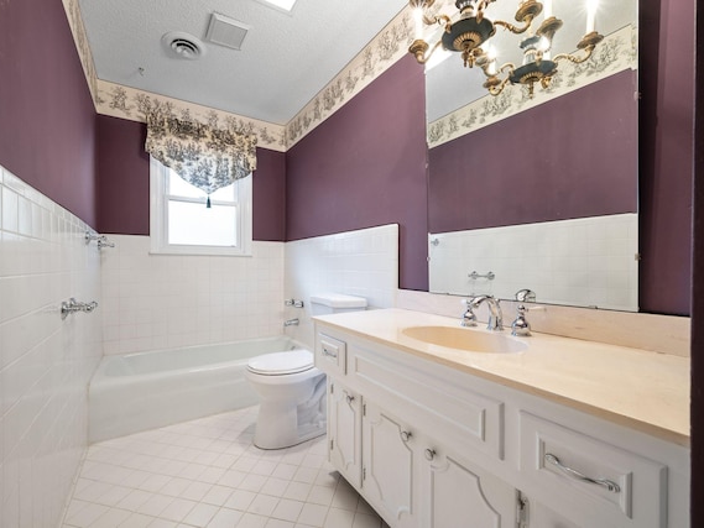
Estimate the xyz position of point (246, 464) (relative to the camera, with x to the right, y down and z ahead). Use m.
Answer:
(-0.58, 1.10, 1.65)

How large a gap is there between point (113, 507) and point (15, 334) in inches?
41.1

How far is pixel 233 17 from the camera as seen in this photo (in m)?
1.69

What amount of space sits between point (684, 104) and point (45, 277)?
6.85 ft

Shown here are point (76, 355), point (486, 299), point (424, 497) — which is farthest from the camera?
point (76, 355)

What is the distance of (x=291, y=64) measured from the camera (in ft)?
6.95

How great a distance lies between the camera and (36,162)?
104 centimetres

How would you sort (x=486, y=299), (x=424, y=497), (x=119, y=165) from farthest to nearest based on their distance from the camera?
(x=119, y=165) → (x=486, y=299) → (x=424, y=497)

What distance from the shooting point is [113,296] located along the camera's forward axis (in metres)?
2.39

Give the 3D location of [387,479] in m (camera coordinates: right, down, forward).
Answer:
(0.13, 0.81, 1.16)

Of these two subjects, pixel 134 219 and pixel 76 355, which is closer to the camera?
pixel 76 355

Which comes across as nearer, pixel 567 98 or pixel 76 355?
pixel 567 98

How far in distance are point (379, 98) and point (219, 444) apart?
2362 millimetres

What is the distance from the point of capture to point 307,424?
1977mm

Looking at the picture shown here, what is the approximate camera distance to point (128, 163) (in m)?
2.45

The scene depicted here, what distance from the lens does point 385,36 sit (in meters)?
1.85

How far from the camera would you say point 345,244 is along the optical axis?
2211mm

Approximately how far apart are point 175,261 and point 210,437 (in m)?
1.49

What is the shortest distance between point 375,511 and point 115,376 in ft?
6.68

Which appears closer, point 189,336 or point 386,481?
point 386,481

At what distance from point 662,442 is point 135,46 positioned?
2868 mm

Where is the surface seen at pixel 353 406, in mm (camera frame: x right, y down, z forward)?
(2, 611, 1320)

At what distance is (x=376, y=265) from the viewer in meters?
1.93
